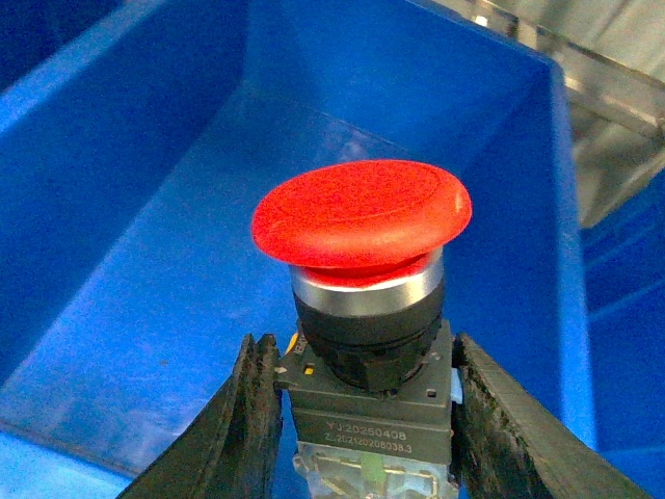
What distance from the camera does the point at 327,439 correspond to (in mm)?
86

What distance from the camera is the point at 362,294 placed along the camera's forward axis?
70 millimetres

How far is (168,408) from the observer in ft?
0.941

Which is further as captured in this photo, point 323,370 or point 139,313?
point 139,313

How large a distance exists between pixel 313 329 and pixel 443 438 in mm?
31

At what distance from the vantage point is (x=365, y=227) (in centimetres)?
6.4

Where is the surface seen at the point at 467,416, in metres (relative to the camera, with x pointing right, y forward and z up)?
(0.027, 0.082, -0.032)

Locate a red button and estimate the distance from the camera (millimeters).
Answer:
[363, 218], 66 millimeters

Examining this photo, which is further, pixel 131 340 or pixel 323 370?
pixel 131 340

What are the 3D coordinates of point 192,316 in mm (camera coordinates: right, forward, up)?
(-112, 330, -50)

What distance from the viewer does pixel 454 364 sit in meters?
0.088

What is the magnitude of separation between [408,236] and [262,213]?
2.7cm

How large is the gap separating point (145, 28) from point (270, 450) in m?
0.287

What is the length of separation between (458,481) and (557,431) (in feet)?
0.094

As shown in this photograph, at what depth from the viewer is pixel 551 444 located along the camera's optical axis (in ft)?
0.210

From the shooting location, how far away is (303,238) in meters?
0.066

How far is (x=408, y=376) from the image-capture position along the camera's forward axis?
0.262ft

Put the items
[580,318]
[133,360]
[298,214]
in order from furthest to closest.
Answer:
[133,360]
[580,318]
[298,214]
